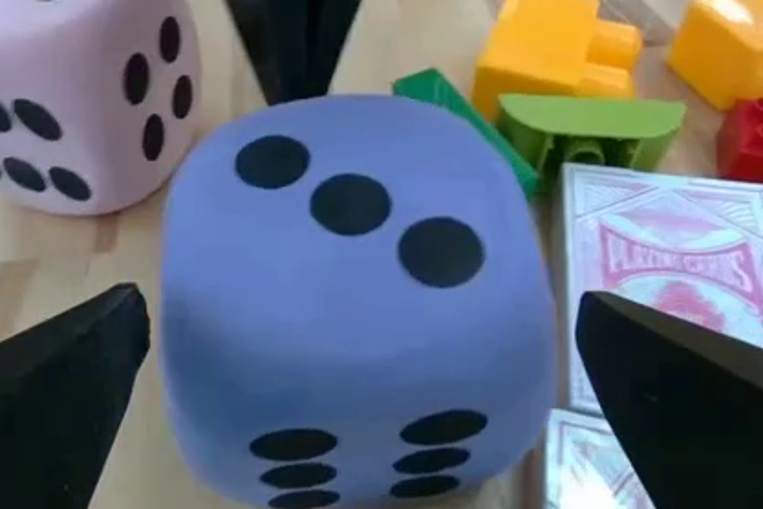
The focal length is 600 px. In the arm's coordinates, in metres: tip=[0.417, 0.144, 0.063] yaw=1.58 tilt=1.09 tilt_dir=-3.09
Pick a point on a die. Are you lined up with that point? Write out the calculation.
Die: pixel (352, 310)
Where the gripper would land, going straight down: (365, 313)
Offset right in the image ≈ -0.003 m
Offset up in the image ≈ 0.000 m
Image right, in the arm's axes = (cos(yaw), sin(yaw)) = (cos(1.58), sin(1.58)) = (-0.009, 1.000)
Image up, in the arm's axes = (-sin(yaw), cos(yaw)) = (-1.000, -0.009)
Move = offset right × image right + offset up × image up = -0.003 × (-0.009, 1.000) + 0.000 × (-1.000, -0.009) = (0.000, -0.003) m
Target = tip + move = (0.417, 0.144) + (0.000, -0.003) = (0.417, 0.141) m
Distance to move = √(0.000² + (-0.003)²) = 0.003 m
Lined up (within 0.02 m)? 0.003 < 0.02, so yes
